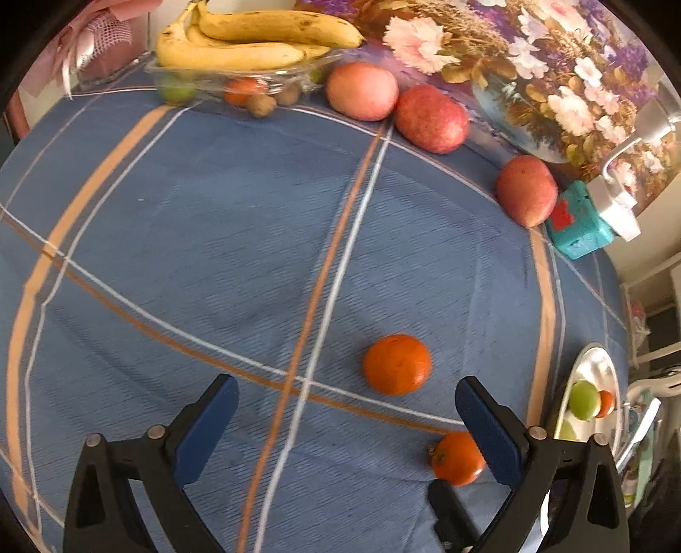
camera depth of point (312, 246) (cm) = 16
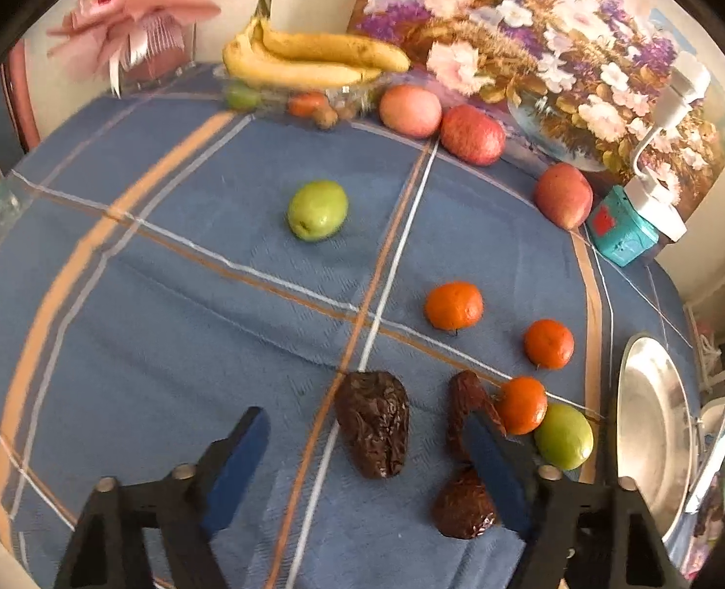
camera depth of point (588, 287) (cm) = 25
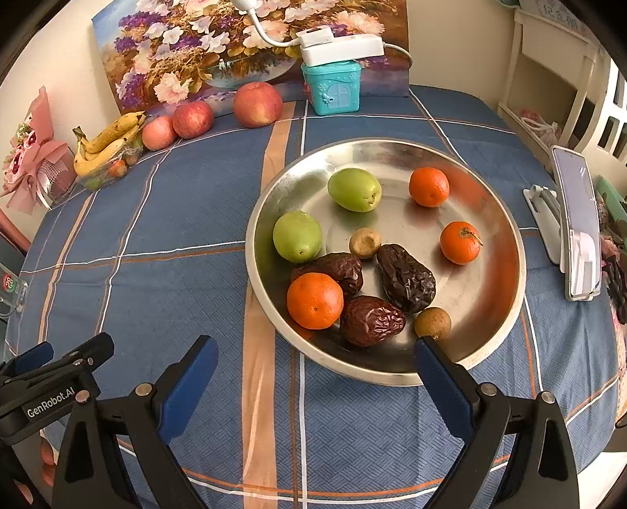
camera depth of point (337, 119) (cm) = 32
